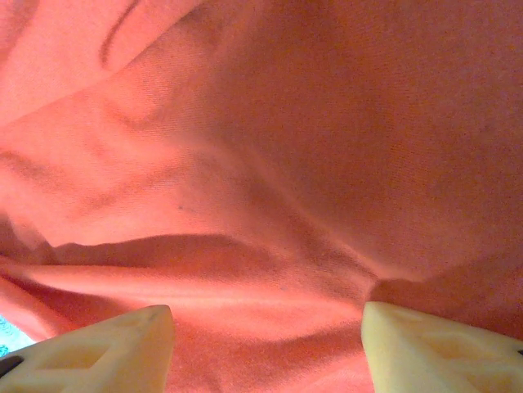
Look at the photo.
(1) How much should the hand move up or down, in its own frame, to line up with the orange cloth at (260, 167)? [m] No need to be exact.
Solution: up by 0.04 m
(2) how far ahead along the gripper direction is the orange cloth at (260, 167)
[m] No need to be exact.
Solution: 0.03 m
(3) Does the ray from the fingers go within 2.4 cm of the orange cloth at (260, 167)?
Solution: no
